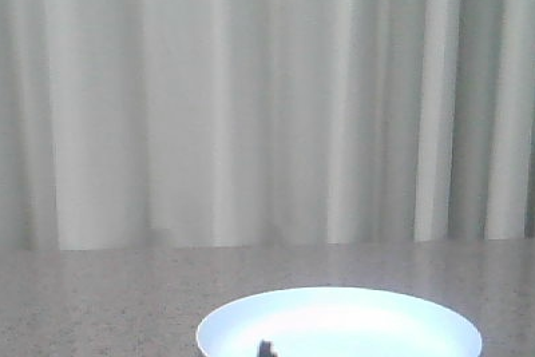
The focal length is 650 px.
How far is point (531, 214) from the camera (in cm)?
80.1
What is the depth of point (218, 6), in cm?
69.1
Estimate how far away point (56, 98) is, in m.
0.71
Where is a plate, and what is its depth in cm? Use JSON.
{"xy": [369, 352], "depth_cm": 45.0}
